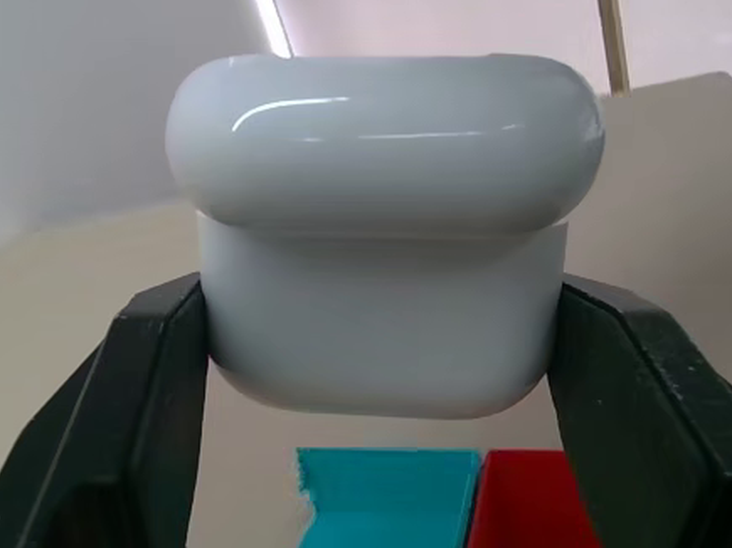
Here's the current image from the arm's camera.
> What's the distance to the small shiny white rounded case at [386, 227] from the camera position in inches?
It's about 3 inches away.
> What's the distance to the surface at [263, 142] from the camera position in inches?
It's about 3 inches away.
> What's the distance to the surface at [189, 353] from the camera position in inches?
It's about 3 inches away.
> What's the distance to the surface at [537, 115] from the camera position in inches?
It's about 3 inches away.
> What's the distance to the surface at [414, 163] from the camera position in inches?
It's about 3 inches away.
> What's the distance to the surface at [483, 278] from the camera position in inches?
It's about 3 inches away.
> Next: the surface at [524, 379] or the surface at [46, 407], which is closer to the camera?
The surface at [46, 407] is closest.
